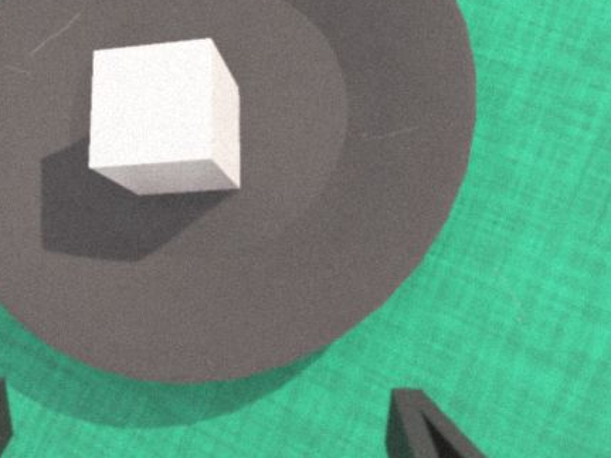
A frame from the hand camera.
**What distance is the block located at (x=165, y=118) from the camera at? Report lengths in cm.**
16.1 cm

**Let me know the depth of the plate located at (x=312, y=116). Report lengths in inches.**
7.7 in

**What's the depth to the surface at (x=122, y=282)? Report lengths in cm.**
18.7 cm

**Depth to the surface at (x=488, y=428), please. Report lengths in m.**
0.177 m

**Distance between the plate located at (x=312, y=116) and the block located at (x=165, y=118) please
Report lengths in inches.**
2.2 in

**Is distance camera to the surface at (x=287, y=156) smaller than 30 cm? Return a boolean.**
true

